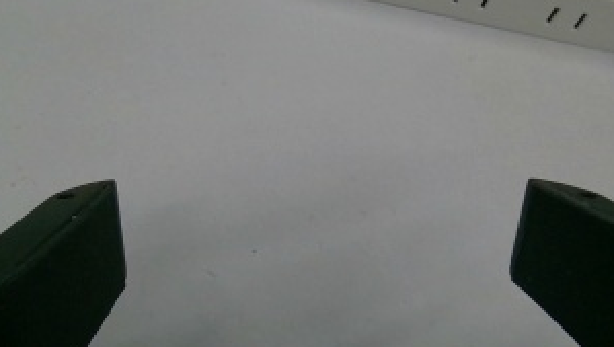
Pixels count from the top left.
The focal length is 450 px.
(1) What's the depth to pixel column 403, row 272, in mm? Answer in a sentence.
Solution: The distance between the lens and pixel column 403, row 272 is 136 mm.
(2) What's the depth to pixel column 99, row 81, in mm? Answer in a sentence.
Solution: The distance between the lens and pixel column 99, row 81 is 160 mm.
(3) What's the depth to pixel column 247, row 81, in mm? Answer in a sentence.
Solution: The distance between the lens and pixel column 247, row 81 is 171 mm.
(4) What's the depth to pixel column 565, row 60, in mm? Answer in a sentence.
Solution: The distance between the lens and pixel column 565, row 60 is 208 mm.
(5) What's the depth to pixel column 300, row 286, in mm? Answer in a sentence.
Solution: The distance between the lens and pixel column 300, row 286 is 129 mm.
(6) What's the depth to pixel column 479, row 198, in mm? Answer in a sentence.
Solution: The distance between the lens and pixel column 479, row 198 is 157 mm.
